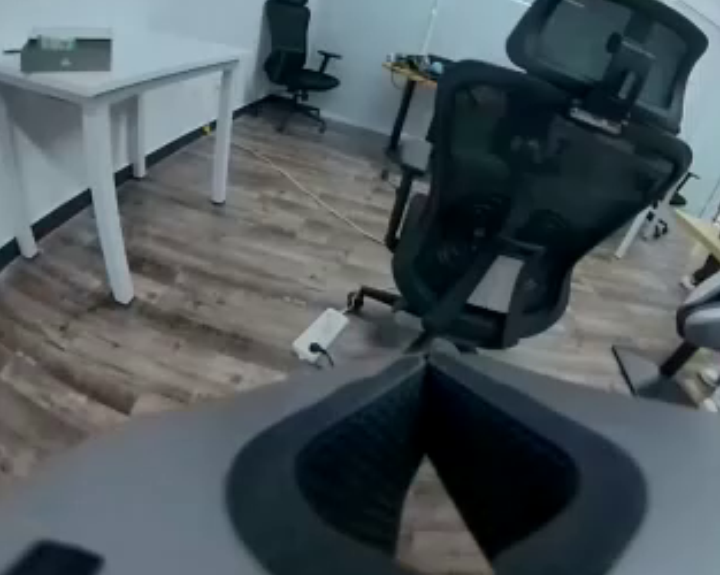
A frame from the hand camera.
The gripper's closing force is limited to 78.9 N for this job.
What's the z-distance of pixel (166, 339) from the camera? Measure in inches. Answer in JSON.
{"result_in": 41.7}
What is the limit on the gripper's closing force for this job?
The gripper's closing force is limited to 78.9 N.
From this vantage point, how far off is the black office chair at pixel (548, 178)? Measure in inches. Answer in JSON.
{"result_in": 22.0}
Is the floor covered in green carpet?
No, the floor has a brown wood-look surface rather than green carpet.
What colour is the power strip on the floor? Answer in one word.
White
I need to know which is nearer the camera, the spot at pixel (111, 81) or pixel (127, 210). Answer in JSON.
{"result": "spot at pixel (111, 81)"}
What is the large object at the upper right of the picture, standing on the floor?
A black office chair
